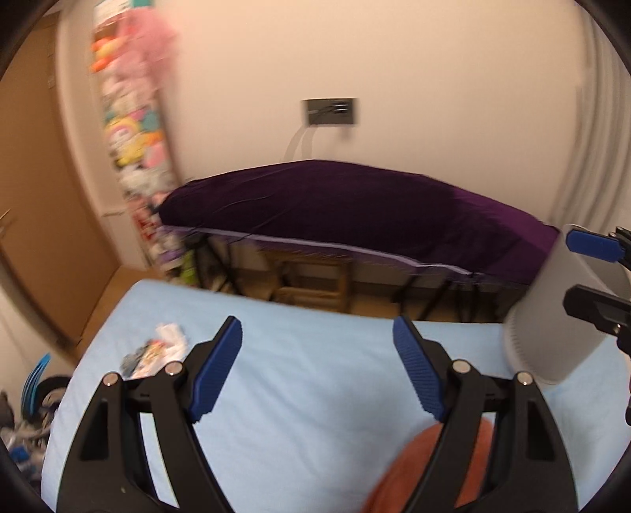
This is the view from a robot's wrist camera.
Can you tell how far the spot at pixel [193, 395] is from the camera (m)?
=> About 0.061 m.
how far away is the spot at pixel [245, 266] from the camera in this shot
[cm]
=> About 128.0 cm.
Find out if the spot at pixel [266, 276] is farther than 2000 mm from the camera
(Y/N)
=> N.
